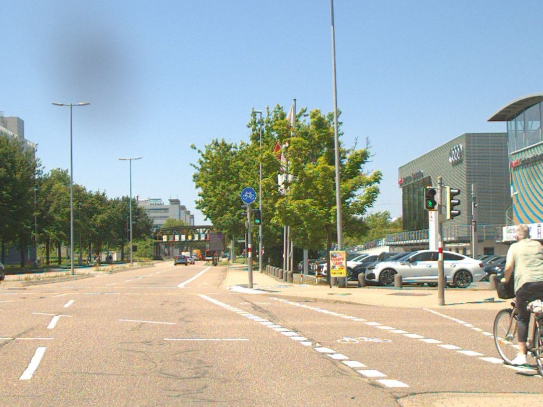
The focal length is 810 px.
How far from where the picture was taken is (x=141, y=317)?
17343 mm

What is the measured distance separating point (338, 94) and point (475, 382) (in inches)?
823

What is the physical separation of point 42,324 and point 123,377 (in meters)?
7.04

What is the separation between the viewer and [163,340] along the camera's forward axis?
12816 mm

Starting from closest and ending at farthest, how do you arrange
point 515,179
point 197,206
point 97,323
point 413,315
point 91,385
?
1. point 91,385
2. point 97,323
3. point 413,315
4. point 515,179
5. point 197,206

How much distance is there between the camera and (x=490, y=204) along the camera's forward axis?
7471cm

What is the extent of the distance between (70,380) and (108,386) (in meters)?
0.73

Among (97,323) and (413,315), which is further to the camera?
(413,315)

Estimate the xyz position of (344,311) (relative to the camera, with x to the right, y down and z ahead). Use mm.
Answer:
(1709, 2404, 18795)

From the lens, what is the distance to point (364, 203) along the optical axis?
31.0 m

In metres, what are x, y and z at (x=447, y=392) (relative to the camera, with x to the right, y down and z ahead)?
(1.85, 1.90, 8.50)

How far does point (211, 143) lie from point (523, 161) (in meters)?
24.2

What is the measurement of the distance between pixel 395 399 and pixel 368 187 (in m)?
23.2

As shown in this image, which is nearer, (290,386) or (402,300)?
(290,386)

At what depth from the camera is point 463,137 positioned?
75169mm

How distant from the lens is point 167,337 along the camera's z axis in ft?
43.2

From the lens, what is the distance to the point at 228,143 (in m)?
64.4

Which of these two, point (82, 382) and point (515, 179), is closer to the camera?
point (82, 382)

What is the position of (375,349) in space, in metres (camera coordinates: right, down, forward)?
(1.52, 2.04, 11.75)

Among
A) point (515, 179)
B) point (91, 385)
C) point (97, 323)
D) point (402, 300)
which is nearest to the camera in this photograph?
point (91, 385)

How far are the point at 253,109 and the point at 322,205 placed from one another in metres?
33.6

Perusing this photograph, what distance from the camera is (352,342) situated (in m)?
12.5

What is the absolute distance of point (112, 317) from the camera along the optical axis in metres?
17.3
